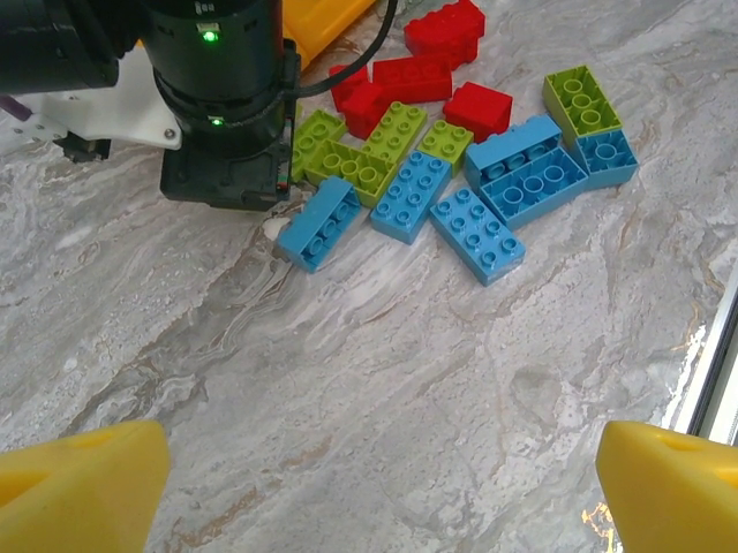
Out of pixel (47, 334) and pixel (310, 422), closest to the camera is pixel (310, 422).
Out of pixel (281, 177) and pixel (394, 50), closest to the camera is pixel (281, 177).
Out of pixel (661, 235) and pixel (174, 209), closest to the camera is pixel (661, 235).
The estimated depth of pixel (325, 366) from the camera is 11.7 inches.
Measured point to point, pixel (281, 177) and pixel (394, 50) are 9.0 inches apart.
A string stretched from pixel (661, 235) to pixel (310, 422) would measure 10.2 inches.
